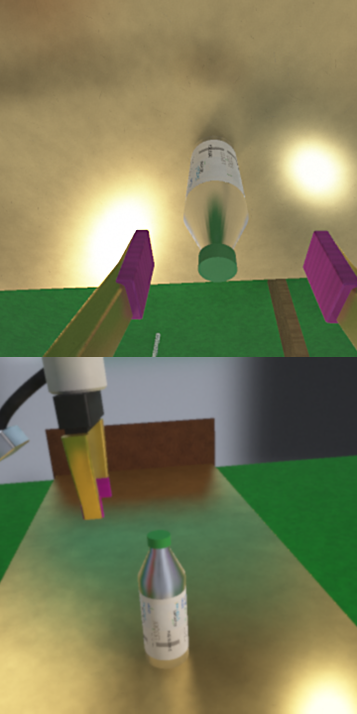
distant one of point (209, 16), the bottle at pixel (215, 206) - point (209, 16)
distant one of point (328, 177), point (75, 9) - point (328, 177)
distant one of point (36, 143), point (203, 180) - point (36, 143)
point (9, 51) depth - 294 millimetres
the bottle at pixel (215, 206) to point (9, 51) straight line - 300 millimetres
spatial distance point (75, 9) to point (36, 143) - 186 millimetres
